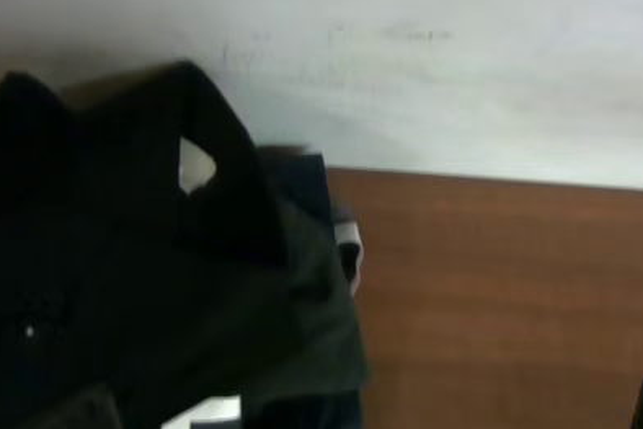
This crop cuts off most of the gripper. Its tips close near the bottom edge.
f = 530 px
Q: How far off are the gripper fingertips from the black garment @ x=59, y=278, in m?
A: 0.237 meters
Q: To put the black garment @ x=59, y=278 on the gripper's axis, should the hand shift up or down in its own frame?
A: down
